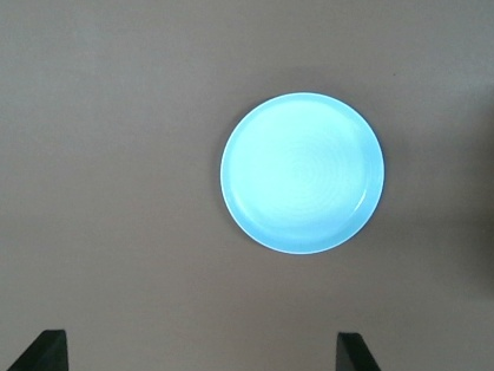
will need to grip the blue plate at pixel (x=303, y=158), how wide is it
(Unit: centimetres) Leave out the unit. 18.5
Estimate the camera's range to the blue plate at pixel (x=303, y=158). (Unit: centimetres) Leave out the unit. 52.7
